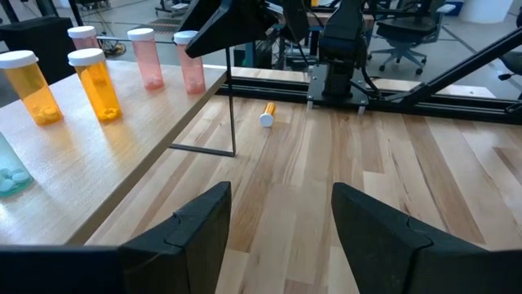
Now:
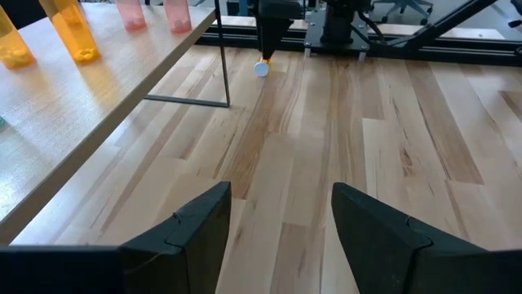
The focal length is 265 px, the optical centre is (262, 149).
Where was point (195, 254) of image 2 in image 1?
on the gripper
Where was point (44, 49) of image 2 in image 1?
[71, 106]
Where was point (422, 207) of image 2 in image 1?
hidden
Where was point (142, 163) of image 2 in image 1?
[148, 211]
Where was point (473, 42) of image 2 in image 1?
[465, 100]
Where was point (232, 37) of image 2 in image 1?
[239, 88]
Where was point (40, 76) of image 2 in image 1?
[66, 133]
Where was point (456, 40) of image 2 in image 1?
[450, 97]
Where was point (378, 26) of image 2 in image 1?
[375, 82]
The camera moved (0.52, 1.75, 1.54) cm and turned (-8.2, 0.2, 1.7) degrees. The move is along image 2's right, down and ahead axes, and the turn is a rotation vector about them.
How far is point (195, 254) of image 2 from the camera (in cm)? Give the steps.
Match in image 1: it moves with the camera, so can't triangulate
Estimated depth: about 6.2 cm
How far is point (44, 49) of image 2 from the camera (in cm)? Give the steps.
Match in image 1: (71, 106)
Lens distortion: small
Corrected for the turn = (71, 106) rotated by (8.2, -0.2, -1.7) degrees = (61, 72)
Parallax in y = 72 - 49 = 23 px
Pixels from centre = 72 - 149 = -77 px
Depth = (focal length * move down - pixels from centre * move ahead) / parallax = (265 * 1.75 - (-77) * 1.54) / 23 = (463.75 - (-118.58)) / 23 = 582.33 / 23 = 25.3 cm
